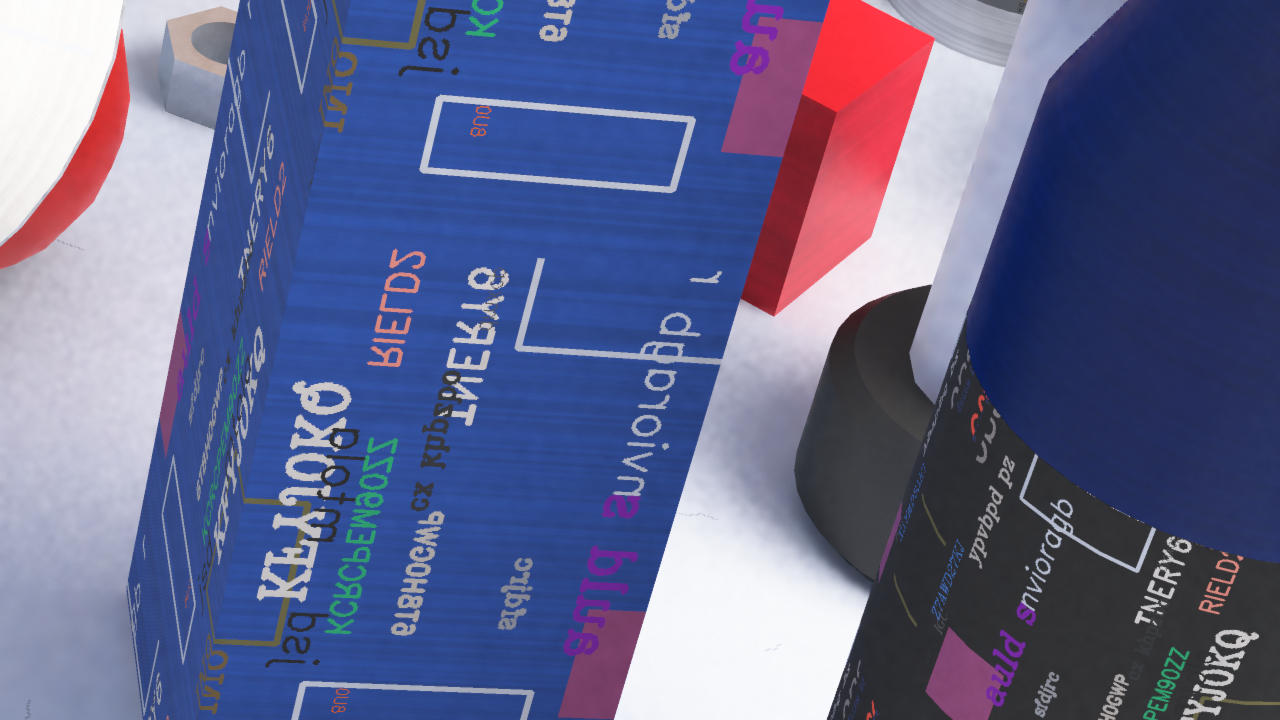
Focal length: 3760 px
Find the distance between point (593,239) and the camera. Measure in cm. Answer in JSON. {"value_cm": 55.1}
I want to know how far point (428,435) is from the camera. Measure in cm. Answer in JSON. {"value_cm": 56.8}
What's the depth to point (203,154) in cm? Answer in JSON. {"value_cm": 78.8}
